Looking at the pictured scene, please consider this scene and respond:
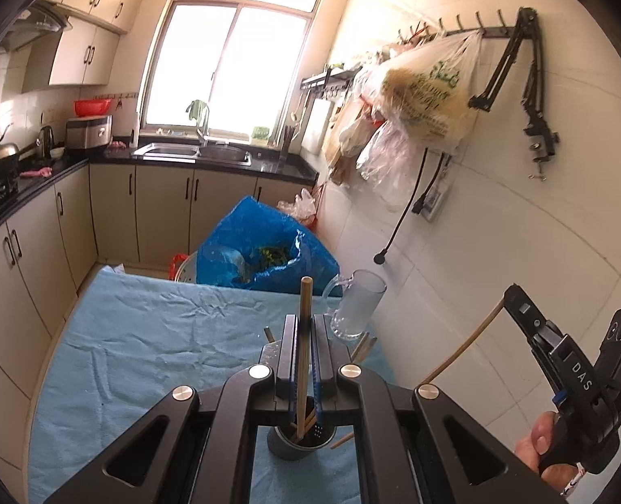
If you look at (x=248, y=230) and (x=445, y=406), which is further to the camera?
(x=248, y=230)

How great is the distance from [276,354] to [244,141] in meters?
1.971

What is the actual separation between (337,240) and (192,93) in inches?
62.92

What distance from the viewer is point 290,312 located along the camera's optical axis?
0.575m

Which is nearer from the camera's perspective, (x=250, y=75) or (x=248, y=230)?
(x=248, y=230)

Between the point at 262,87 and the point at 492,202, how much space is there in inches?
71.14

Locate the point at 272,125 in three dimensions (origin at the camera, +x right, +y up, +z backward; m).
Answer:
(-0.291, 1.000, -1.774)

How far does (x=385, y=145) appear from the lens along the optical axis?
0.618 m

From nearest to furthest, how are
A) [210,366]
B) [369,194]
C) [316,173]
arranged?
[210,366], [369,194], [316,173]

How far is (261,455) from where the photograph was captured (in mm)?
277

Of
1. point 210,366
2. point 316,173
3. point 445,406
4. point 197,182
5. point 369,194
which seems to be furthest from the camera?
point 316,173

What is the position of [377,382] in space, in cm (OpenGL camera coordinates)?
(2.2, -4.2, -7.0)

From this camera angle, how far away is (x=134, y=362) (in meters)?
0.328

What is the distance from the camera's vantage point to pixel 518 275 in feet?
1.143

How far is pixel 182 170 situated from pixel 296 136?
0.872m

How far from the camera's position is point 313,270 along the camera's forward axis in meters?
0.758

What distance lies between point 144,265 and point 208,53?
1651mm

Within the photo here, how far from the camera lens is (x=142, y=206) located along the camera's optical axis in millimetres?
1235

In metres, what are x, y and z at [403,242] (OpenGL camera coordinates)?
(0.270, 0.028, -0.689)

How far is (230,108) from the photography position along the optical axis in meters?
1.627

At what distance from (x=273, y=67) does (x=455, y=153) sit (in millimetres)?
1680

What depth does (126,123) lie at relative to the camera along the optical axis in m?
1.317

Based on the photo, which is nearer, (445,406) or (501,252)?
(445,406)
